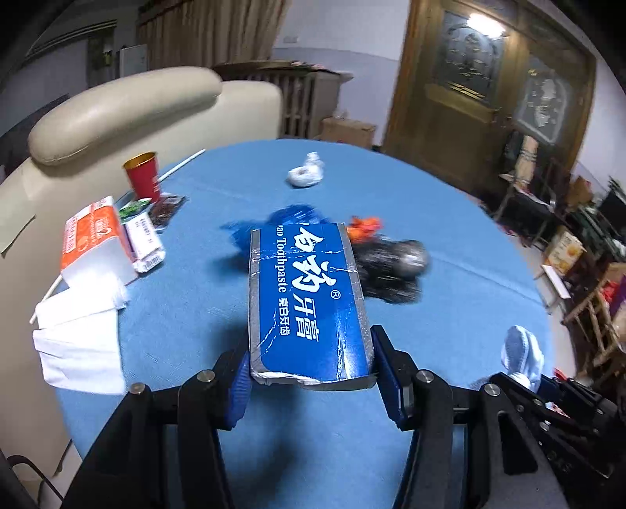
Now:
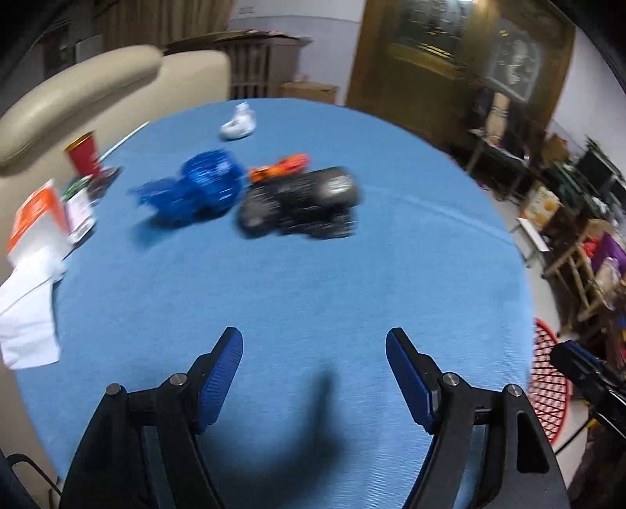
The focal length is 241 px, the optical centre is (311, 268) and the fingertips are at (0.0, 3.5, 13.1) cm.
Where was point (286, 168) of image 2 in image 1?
[362, 232]
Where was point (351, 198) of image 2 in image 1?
[422, 269]
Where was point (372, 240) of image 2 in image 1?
[434, 307]
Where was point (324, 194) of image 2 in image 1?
[404, 266]
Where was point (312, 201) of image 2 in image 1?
[393, 272]
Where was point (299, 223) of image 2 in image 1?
[376, 289]
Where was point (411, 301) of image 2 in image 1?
[460, 361]
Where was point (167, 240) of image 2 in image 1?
[246, 286]
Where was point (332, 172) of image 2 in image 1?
[410, 246]
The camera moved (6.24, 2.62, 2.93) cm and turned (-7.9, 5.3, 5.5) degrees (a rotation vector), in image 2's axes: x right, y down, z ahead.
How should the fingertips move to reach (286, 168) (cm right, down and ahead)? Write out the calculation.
Same point in image 1: (362, 232)
Lens distortion: too large to triangulate
Depth: about 28.3 cm
Right of the camera: about -3.2 cm
Down from the camera: about -12.6 cm
From the fingertips = (right, down, depth) - fingertips = (-3.2, -12.6, 28.3) - (0.0, 3.5, 13.1) = (-3.2, -16.1, 15.2) cm
Is that point where the fingertips would close? no
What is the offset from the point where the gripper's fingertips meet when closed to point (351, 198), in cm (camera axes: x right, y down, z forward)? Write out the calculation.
Same point in image 1: (422, 269)
Lens distortion: too large to triangulate
Depth: about 24.5 cm
Right of the camera: about 4.2 cm
Down from the camera: about -7.5 cm
From the fingertips = (right, down, depth) - fingertips = (4.2, -7.5, 24.5) - (0.0, 3.5, 13.1) = (4.2, -11.0, 11.4) cm
Is that point where the fingertips would close? no
